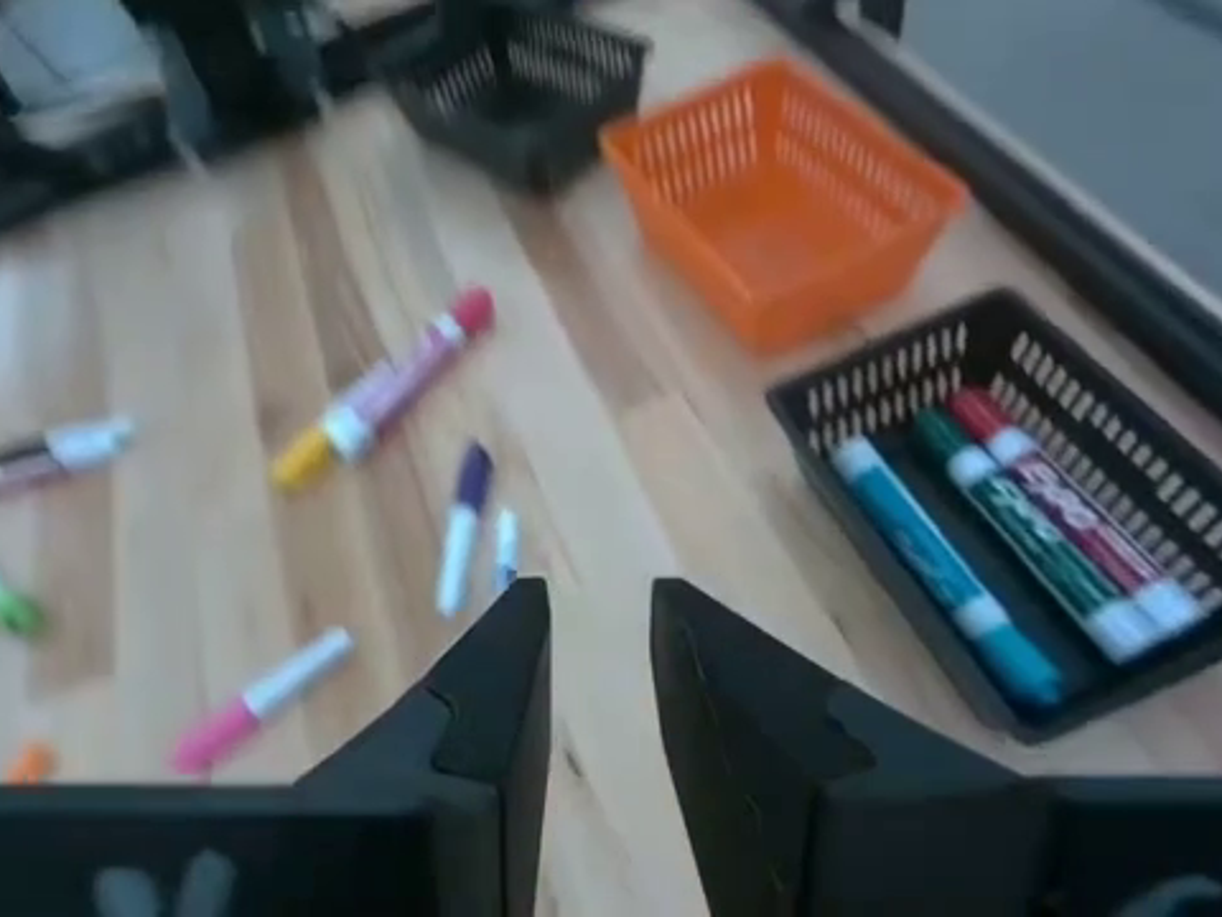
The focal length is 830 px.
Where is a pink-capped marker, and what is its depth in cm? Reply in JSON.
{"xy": [207, 742], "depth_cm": 34.9}
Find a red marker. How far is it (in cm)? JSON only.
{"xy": [1085, 523], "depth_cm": 30.9}
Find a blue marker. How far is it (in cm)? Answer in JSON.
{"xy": [1022, 671], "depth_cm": 28.4}
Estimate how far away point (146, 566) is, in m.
0.418
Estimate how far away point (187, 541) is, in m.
0.422
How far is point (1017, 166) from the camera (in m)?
0.423
